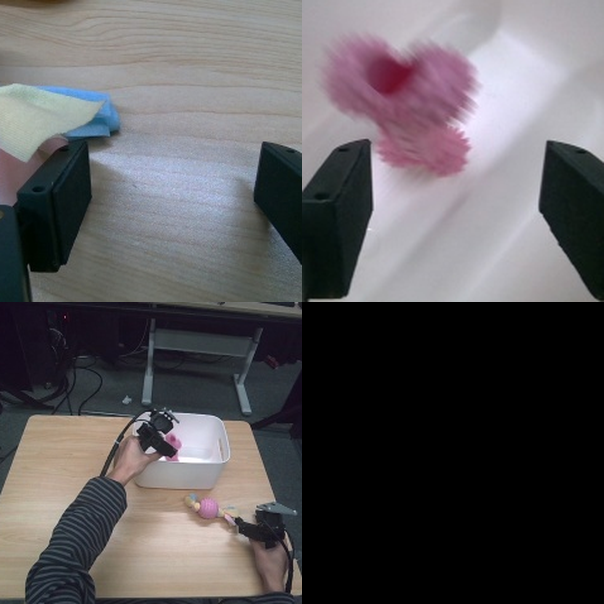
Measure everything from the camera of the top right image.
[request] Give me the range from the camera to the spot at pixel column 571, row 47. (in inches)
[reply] 10.0 inches.
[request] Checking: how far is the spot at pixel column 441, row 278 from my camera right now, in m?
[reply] 0.224 meters.
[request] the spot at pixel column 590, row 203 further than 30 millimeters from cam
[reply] Yes.
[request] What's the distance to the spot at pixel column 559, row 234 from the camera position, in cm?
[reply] 9.6 centimeters.
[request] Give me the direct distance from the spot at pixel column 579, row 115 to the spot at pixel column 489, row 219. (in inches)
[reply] 4.0 inches.
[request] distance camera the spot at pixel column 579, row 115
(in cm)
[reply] 26.1 centimeters.
